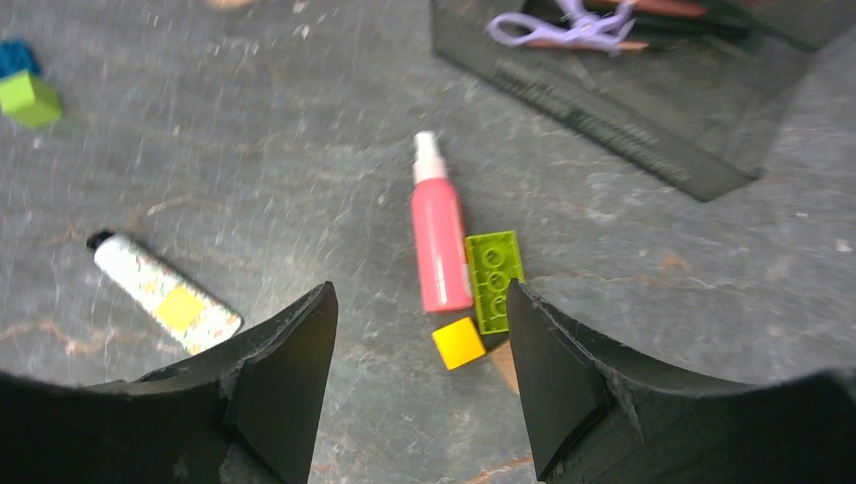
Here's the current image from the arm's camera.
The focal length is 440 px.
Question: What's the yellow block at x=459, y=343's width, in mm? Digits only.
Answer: 27

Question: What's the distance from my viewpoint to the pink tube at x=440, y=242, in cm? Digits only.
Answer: 27.9

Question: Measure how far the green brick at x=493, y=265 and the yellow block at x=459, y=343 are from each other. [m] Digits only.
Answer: 0.055

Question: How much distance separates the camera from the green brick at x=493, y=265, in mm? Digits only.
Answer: 286

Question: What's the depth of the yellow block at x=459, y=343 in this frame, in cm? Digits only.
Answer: 27.0

